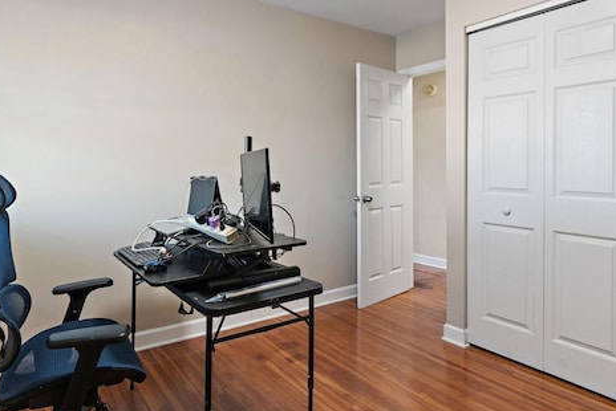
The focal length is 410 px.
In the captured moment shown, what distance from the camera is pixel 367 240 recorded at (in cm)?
368

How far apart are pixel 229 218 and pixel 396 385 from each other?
4.58ft

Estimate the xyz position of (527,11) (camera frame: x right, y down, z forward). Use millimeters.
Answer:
(1298, -1165, 2583)

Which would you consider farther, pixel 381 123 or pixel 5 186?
pixel 381 123

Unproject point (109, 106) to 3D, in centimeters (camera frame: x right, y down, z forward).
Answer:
(-129, -64, 251)

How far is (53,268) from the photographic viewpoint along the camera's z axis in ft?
7.70

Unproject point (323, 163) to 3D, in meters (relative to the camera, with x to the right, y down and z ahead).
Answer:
(0.12, -0.38, 3.70)

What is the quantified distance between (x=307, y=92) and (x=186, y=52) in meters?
1.13

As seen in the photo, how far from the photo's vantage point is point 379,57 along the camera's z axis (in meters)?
4.07

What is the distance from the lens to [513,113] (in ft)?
8.91

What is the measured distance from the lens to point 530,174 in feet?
8.72

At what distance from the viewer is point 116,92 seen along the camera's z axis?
2.53 metres

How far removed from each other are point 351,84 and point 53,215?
274cm

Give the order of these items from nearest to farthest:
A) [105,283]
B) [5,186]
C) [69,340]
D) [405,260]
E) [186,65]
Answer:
[69,340]
[5,186]
[105,283]
[186,65]
[405,260]

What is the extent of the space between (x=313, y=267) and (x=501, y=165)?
1.69 m

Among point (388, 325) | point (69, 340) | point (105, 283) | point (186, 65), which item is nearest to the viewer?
point (69, 340)

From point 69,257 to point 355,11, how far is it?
115 inches

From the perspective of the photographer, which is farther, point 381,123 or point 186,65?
point 381,123

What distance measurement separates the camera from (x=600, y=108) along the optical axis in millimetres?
2359

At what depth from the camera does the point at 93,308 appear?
8.26 ft

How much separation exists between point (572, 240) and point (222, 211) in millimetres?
1989

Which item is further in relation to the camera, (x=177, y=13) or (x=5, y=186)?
(x=177, y=13)

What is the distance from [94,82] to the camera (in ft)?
8.01
